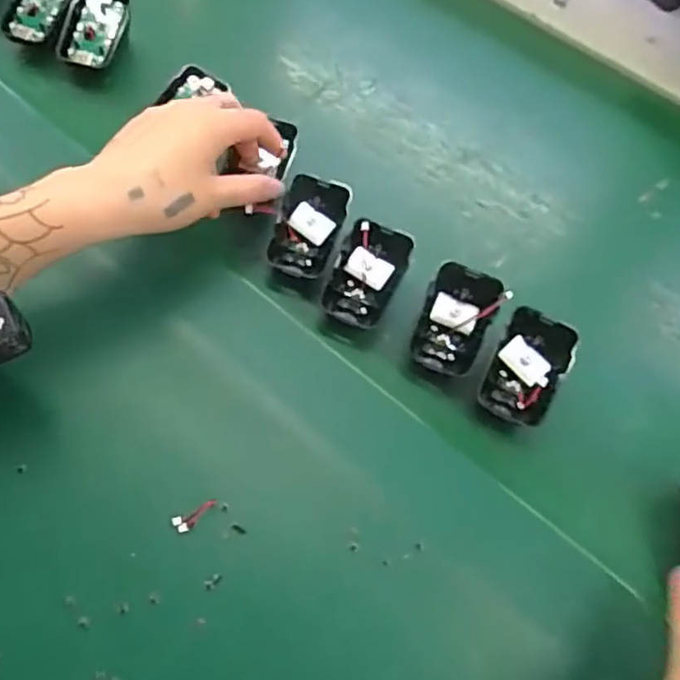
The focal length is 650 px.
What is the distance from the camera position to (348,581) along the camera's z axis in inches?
14.09

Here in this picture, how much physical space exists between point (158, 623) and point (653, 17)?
2.237ft

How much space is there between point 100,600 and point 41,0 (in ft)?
1.489

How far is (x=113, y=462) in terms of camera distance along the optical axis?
36.8cm

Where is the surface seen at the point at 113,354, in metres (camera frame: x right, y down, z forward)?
(-0.146, 0.009, 0.403)

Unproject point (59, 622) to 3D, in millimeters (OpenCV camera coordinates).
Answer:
(-145, 145, 328)

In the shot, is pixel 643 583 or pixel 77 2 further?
pixel 77 2

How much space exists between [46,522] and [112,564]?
0.143 ft

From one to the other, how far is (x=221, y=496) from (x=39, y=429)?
0.373 ft

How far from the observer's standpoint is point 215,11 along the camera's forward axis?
29.61 inches

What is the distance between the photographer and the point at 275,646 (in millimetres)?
339

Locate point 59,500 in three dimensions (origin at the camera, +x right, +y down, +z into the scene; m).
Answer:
(-0.157, 0.089, 0.352)

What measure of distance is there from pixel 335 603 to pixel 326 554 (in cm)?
2.5

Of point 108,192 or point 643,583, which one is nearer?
point 108,192

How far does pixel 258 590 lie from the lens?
0.349 m

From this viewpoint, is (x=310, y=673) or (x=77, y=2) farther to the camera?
(x=77, y=2)

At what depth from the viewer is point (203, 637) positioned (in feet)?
1.102

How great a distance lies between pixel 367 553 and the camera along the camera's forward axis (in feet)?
1.200

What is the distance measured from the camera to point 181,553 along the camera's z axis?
0.351 m

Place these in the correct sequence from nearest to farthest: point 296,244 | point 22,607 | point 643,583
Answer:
point 22,607
point 643,583
point 296,244

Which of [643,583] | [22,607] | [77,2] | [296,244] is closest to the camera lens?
[22,607]

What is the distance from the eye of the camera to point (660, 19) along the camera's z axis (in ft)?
2.135

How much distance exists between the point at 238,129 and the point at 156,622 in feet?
0.940
